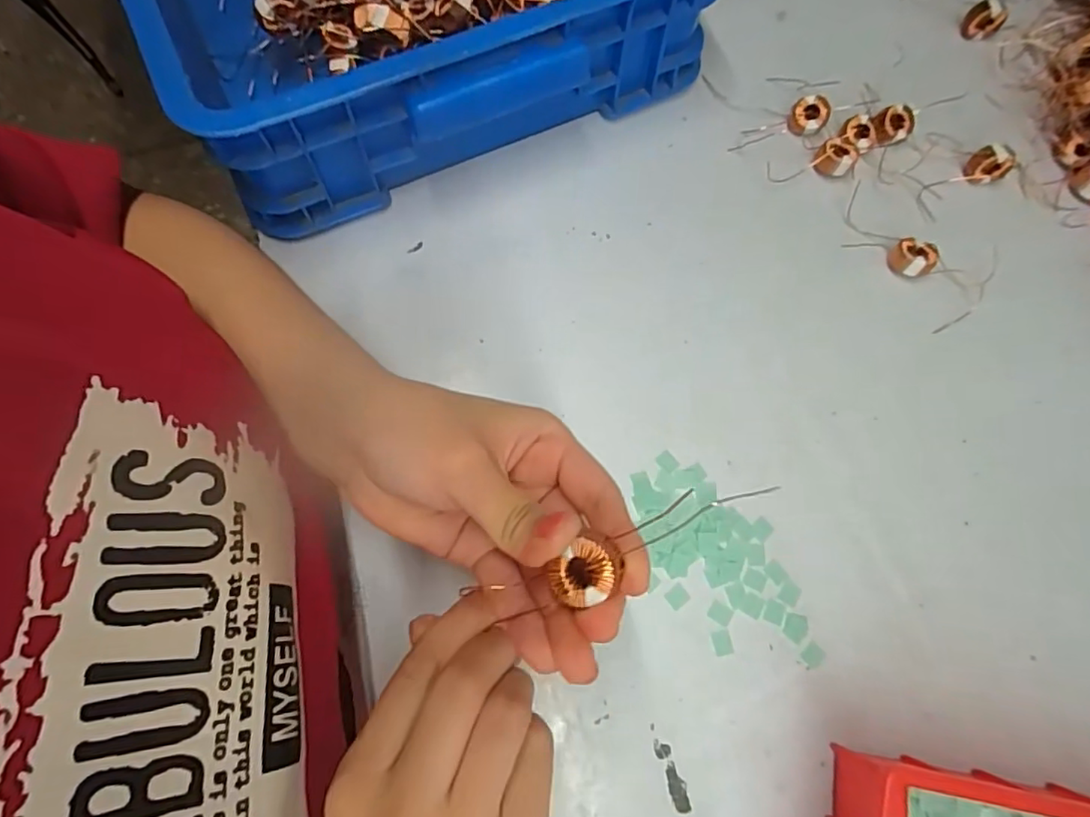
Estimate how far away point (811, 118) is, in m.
0.385
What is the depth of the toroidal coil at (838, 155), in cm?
38.3
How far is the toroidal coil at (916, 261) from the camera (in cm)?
36.5
